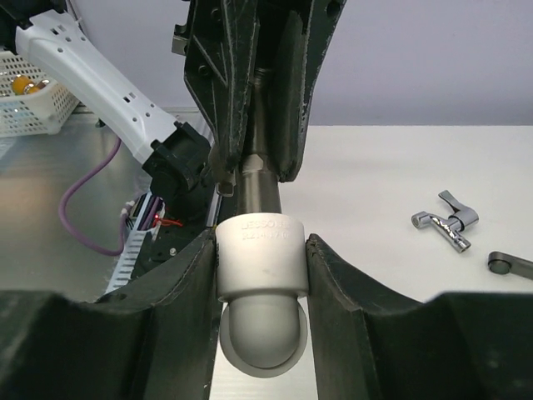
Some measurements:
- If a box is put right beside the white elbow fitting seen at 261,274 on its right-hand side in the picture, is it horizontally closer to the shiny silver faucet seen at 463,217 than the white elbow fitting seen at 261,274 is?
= yes
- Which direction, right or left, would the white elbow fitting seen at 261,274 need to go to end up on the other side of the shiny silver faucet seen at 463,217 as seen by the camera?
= right
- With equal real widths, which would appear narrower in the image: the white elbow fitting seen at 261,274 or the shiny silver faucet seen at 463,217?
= the shiny silver faucet
